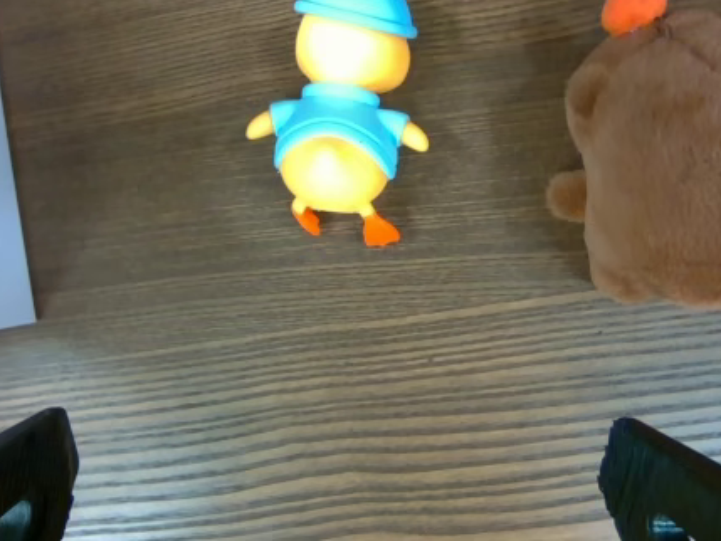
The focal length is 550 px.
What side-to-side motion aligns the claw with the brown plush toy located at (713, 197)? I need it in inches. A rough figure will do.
5 in right
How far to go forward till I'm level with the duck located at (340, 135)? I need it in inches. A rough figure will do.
approximately 6 in
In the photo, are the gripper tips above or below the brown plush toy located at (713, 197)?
below
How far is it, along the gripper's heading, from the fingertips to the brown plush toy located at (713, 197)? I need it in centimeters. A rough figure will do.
approximately 9 cm
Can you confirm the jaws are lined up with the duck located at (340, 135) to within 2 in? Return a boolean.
true
